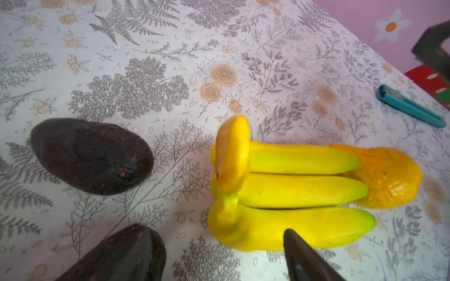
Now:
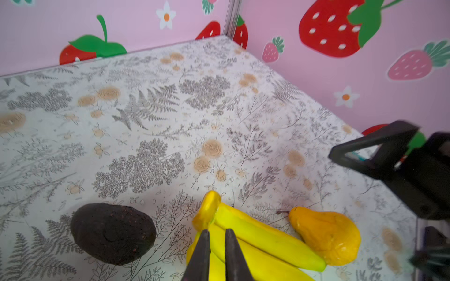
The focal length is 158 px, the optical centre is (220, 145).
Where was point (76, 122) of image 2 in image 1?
[40, 27]
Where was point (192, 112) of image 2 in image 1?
[197, 30]
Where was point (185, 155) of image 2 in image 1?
[189, 79]
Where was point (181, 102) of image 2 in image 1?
[182, 16]
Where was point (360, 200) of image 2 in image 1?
[399, 146]
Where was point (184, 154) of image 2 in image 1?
[188, 78]
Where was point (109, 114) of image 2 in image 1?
[86, 22]
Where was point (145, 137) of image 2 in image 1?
[136, 54]
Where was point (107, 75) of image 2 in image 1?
out of view
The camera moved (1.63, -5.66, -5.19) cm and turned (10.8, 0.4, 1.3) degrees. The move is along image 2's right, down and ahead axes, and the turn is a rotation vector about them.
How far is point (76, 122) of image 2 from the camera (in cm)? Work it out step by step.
Match in image 1: (40, 27)
Lens distortion: small, but non-square pixels can throw off triangulation
Depth ~ 26.7 cm
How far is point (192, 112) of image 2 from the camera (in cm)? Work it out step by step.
Match in image 1: (197, 30)
Lens distortion: small, but non-square pixels can throw off triangulation
Depth ~ 33.0 cm
